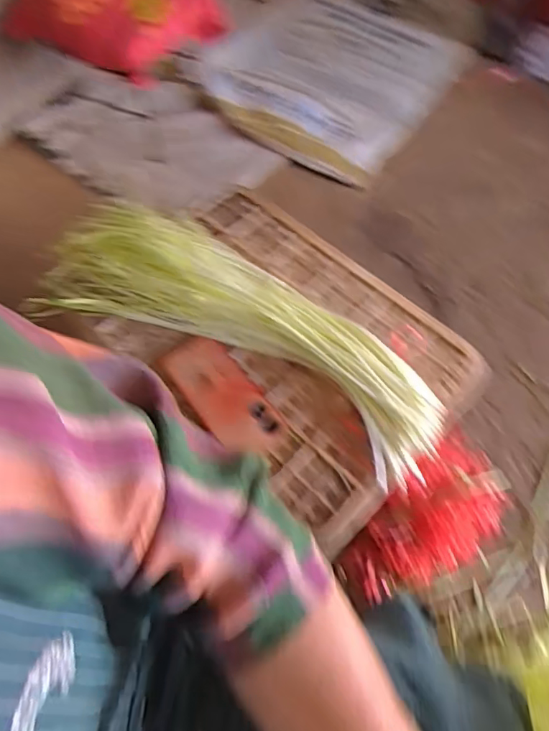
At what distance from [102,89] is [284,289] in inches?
26.81

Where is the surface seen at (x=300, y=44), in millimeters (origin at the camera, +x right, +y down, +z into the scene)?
(69, -870, 1404)

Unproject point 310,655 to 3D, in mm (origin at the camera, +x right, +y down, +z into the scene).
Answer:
(18, 146, 261)

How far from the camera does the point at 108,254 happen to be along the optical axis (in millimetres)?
661

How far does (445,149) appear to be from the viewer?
1109 mm

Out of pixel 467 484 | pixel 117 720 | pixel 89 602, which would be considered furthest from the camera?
pixel 467 484

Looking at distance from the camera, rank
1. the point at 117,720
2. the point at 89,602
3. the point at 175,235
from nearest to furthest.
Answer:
the point at 89,602, the point at 117,720, the point at 175,235

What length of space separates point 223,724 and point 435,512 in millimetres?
457

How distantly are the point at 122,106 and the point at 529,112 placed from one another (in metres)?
0.860

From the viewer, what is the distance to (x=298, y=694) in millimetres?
257

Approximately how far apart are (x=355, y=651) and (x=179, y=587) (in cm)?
9.5

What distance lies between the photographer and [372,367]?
59.7cm

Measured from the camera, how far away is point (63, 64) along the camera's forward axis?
100.3 cm

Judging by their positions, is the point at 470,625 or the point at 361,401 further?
the point at 470,625

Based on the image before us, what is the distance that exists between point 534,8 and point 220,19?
769 millimetres

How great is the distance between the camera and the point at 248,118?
1214 millimetres

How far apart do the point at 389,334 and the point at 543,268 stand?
0.544 meters

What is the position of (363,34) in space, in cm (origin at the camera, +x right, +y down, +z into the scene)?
(23.9, -89.2, 139.6)

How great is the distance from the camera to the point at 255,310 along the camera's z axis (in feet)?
2.050

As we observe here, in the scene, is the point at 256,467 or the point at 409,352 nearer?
the point at 256,467

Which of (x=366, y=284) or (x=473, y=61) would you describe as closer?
(x=366, y=284)

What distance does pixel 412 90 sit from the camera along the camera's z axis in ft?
4.403

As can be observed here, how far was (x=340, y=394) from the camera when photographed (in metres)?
0.609
